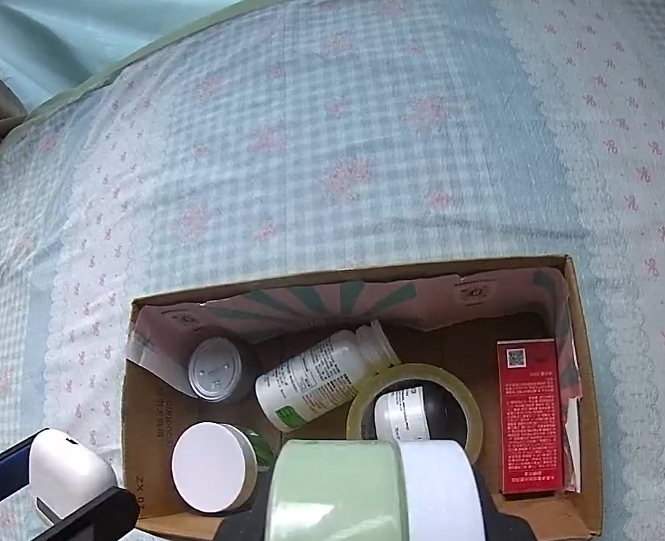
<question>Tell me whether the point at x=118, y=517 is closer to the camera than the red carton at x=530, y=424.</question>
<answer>yep</answer>
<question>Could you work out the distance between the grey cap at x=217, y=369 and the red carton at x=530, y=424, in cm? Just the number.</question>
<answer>23.9</answer>
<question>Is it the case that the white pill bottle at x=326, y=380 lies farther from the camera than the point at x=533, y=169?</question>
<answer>nope</answer>
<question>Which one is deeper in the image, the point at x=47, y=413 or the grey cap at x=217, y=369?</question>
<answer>point at x=47, y=413</answer>
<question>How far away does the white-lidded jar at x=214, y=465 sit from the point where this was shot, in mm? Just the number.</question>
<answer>299</answer>
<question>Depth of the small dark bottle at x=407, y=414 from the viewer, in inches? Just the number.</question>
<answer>11.0</answer>
